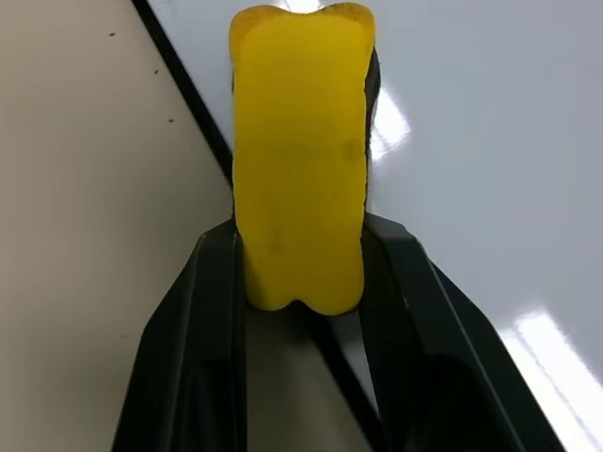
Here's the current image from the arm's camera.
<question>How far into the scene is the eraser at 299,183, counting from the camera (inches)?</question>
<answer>3.4 inches</answer>
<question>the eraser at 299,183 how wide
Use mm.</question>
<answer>26 millimeters</answer>
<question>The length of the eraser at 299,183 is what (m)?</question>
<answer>0.058 meters</answer>
